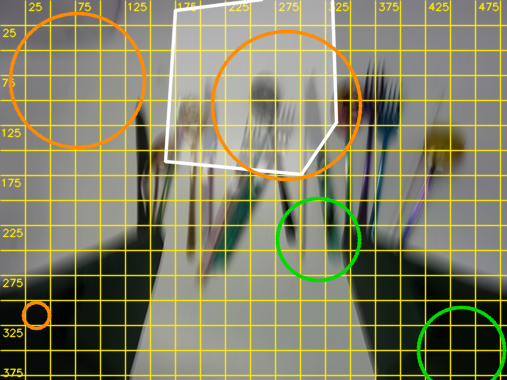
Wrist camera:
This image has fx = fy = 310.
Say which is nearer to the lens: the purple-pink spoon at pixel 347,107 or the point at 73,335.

The point at 73,335

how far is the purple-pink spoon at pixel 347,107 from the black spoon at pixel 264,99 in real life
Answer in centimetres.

10 cm

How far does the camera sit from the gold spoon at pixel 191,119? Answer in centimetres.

42 cm

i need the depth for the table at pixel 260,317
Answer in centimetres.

35 cm

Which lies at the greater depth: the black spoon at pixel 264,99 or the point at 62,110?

The point at 62,110

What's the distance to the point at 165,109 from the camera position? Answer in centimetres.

47 cm

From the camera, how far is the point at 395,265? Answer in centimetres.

9 cm

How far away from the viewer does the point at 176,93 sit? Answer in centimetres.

47 cm

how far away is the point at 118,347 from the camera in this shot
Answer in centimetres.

10 cm

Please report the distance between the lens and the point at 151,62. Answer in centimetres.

50 cm

